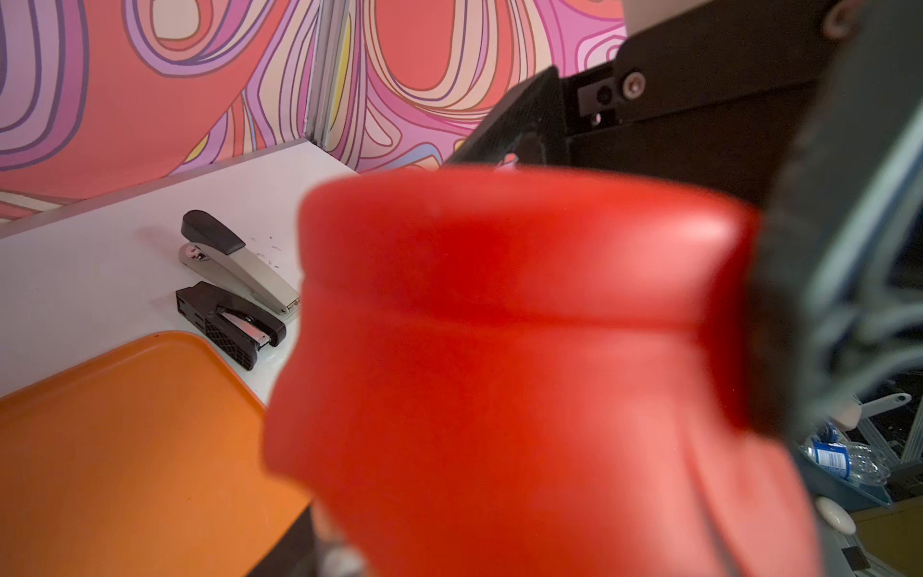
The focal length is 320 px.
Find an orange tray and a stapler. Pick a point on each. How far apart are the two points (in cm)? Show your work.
Orange tray: pixel (139, 489), depth ≈ 24.8 cm
Stapler: pixel (229, 319), depth ≈ 34.3 cm
Gap in the image plane ≈ 11.3 cm
Depth gap = 34.3 - 24.8 = 9.5 cm
Distance = sqrt(gap in the image plane^2 + depth gap^2) = sqrt(11.3^2 + 9.5^2) = 14.8 cm
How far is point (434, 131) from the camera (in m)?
0.656
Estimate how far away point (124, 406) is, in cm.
27.6
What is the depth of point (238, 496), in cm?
27.0
